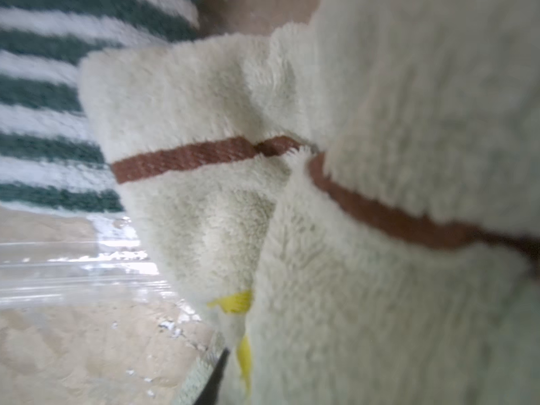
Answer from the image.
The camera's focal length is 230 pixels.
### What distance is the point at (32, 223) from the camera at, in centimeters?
12.7 cm

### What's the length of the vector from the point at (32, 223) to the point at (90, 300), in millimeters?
49 mm

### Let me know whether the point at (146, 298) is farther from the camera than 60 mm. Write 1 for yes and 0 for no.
1

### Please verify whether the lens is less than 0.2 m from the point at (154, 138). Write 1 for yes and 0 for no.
1

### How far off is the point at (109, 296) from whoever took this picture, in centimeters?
13.0 cm

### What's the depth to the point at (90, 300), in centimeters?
13.0 cm

